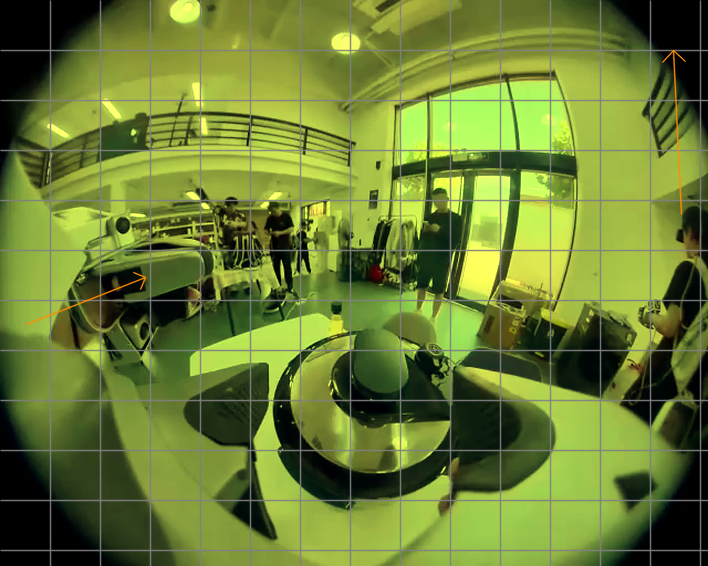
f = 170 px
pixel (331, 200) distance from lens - 6.34 m
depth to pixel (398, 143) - 3.86 m
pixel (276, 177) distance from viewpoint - 4.49 m
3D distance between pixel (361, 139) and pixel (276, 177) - 3.05 m
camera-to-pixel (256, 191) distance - 5.68 m
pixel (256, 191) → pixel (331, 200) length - 3.15 m
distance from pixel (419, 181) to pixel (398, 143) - 1.50 m
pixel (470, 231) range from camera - 3.08 m
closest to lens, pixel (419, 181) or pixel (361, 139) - Pixel (419, 181)
